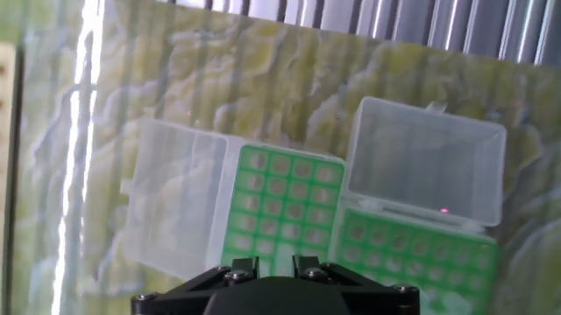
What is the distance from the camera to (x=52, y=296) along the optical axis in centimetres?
46.1

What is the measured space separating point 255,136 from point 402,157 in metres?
0.164

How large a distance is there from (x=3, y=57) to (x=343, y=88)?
369mm

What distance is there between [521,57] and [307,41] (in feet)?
0.765

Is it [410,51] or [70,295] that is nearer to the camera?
[410,51]

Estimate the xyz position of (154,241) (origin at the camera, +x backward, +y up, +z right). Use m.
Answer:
(-0.451, -0.100, -0.146)

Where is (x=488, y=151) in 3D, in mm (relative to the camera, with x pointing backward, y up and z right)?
(-347, 2, 179)

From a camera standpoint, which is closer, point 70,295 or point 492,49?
point 492,49

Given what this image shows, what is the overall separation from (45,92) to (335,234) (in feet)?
1.168

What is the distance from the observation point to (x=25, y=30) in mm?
434

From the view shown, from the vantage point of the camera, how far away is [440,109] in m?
0.433

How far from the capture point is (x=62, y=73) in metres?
0.438

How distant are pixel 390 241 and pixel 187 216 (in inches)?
9.26

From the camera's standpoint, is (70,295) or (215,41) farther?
(70,295)

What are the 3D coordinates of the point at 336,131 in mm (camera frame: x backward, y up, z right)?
(-438, 25, 59)

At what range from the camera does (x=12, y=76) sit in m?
0.431

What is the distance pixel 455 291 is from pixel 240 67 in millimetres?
298

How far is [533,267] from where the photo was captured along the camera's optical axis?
0.445m

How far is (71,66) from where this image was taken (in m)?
0.437

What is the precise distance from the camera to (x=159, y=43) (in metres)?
0.433

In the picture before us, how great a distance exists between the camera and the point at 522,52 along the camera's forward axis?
431 millimetres
